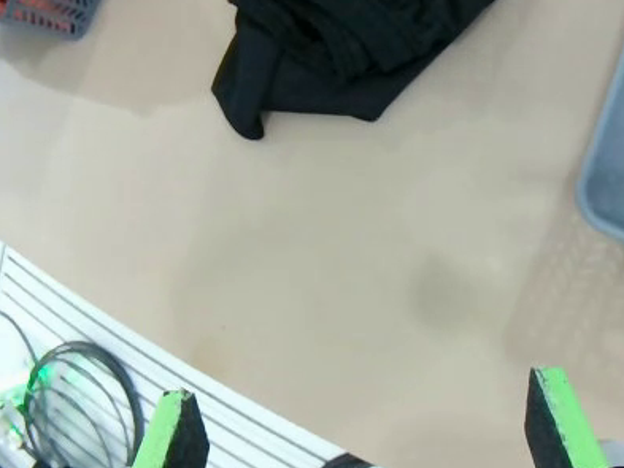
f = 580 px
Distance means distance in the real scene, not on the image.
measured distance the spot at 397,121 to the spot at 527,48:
12.1 cm.
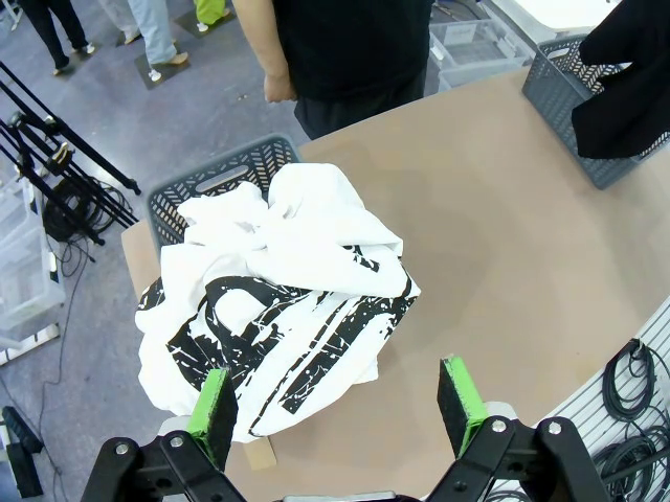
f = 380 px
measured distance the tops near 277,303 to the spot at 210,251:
8.1 cm.
